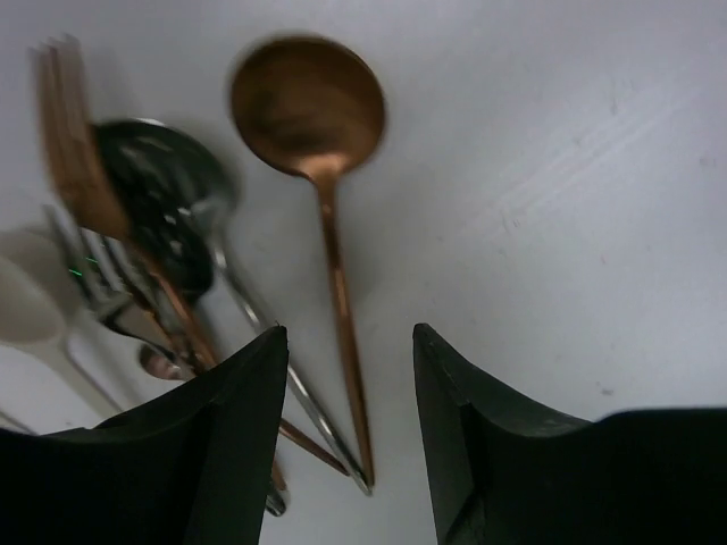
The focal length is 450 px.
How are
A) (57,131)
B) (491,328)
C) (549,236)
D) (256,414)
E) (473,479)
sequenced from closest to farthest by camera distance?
(473,479)
(256,414)
(57,131)
(549,236)
(491,328)

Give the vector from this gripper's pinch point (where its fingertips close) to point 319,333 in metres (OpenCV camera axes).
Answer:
(-0.015, 0.005, 0.044)

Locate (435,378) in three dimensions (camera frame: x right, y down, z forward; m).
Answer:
(0.015, 0.022, 0.098)

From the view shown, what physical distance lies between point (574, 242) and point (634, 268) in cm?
2.7

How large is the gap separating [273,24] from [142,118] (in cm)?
5.6

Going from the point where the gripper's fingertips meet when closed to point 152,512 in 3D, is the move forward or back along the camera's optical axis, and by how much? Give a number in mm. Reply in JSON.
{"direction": "back", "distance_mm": 90}

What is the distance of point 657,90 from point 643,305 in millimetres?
82

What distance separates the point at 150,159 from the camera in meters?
0.146

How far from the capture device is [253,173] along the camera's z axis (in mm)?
161

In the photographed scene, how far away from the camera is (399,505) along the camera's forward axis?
0.805ft

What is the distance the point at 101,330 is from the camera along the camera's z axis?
0.654 ft

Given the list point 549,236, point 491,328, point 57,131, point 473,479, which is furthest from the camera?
point 491,328

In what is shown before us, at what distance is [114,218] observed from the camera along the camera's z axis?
148mm

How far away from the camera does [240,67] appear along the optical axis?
0.135m

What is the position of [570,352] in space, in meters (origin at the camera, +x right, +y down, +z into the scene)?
(0.087, 0.033, 0.190)

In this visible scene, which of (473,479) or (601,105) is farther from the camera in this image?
(601,105)

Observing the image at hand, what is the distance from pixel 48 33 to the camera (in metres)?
0.143

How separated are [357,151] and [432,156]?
0.026 metres

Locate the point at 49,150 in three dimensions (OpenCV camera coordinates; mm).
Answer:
(-101, -40, 142)

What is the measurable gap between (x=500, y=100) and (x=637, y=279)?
8.9 cm

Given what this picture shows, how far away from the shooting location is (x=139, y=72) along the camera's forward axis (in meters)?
0.147

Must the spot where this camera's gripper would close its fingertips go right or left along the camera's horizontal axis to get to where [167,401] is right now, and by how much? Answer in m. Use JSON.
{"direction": "left", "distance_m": 0.033}

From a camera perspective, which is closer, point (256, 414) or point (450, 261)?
point (256, 414)

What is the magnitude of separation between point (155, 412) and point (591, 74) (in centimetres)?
15.2

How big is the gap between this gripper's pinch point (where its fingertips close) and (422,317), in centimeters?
4.7

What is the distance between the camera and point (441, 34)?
13.7 centimetres
